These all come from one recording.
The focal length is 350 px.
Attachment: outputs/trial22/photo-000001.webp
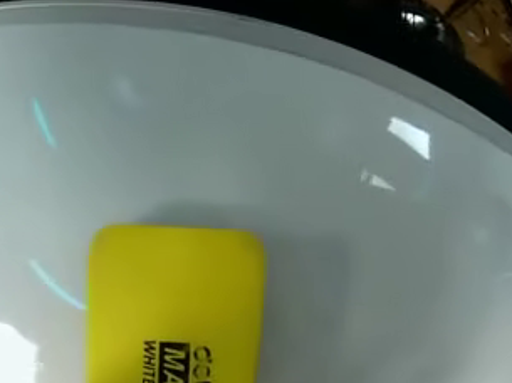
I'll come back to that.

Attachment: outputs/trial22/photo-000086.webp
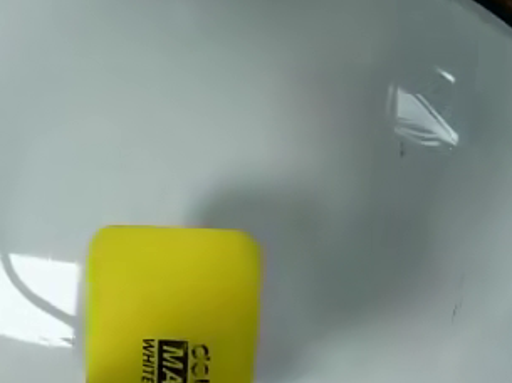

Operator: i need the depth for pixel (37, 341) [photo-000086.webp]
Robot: 15.4 cm
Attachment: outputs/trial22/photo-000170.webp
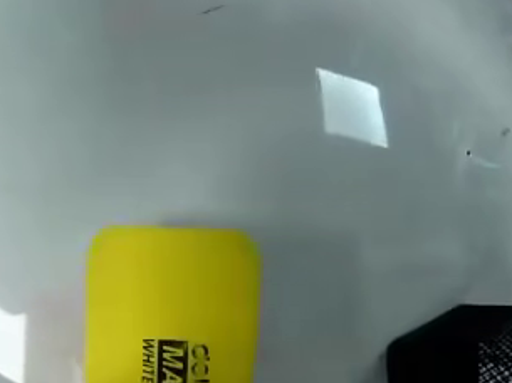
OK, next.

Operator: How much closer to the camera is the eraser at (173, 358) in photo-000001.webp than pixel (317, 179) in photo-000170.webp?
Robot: 8.8 cm
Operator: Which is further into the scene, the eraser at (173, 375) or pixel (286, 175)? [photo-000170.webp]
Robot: pixel (286, 175)
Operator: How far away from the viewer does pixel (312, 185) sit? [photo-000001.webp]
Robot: 13.6 cm
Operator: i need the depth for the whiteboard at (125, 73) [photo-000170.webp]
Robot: 15.3 cm
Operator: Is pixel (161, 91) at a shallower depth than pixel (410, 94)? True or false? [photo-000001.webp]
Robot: true
